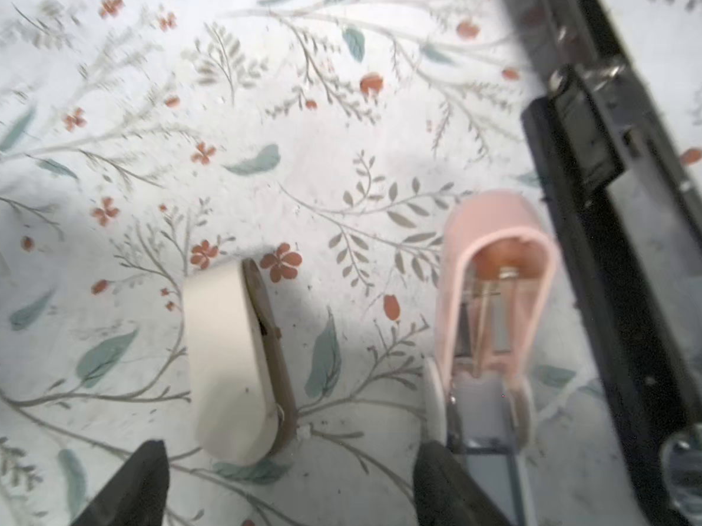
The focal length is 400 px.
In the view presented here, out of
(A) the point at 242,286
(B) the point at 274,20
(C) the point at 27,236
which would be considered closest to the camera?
(A) the point at 242,286

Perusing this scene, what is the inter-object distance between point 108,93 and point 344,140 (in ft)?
0.447

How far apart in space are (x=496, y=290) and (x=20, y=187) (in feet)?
0.747

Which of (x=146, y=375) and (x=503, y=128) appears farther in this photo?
(x=503, y=128)

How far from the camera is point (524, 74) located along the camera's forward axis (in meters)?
0.189

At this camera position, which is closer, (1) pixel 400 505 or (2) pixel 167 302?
(1) pixel 400 505

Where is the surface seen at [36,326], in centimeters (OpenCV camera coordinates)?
(-14.3, 2.7, 16.2)

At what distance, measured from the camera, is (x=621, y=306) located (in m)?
0.148

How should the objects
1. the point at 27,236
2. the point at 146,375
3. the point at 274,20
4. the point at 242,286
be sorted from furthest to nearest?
the point at 274,20 > the point at 27,236 > the point at 146,375 > the point at 242,286

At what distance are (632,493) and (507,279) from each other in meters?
0.088

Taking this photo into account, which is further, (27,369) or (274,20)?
(274,20)

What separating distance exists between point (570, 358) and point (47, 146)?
0.258m

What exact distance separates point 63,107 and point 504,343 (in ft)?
0.790

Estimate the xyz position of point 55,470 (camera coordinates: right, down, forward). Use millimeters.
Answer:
(-117, 77, 145)

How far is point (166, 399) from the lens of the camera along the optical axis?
15.2 centimetres

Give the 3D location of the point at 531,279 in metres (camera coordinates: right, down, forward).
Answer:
(0.042, 0.003, 0.102)

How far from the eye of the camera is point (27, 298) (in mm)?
166

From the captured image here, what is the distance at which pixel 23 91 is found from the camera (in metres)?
0.202

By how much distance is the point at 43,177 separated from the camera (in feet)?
0.607

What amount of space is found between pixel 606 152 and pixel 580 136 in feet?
0.048

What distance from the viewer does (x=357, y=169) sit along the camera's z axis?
7.03 inches

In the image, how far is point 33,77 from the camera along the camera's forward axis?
0.205 m

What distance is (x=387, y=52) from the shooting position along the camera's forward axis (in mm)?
197
